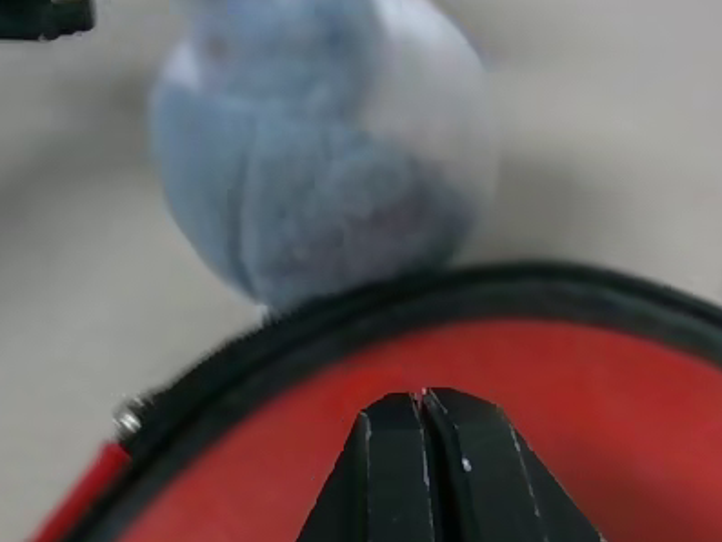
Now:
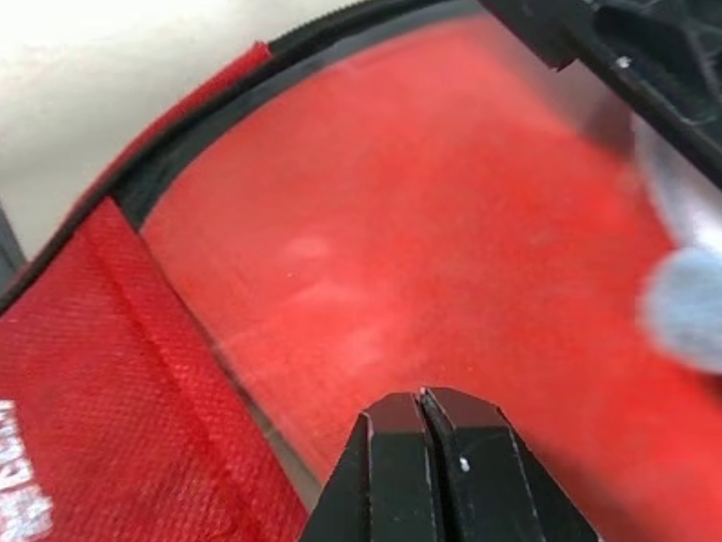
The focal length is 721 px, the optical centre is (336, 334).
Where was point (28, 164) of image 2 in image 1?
out of view
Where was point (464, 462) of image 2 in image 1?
on the gripper
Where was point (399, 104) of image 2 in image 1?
out of view
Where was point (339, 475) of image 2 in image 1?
on the gripper
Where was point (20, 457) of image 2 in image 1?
out of view
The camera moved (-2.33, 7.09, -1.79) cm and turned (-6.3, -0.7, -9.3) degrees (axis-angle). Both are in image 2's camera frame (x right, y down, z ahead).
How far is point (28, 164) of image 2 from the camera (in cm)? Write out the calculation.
In image 1: out of view, so can't triangulate
Depth by eye ≈ 17.4 cm
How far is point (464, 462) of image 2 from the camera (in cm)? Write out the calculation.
In image 1: it moves with the camera, so can't triangulate
Depth by eye ≈ 7.5 cm
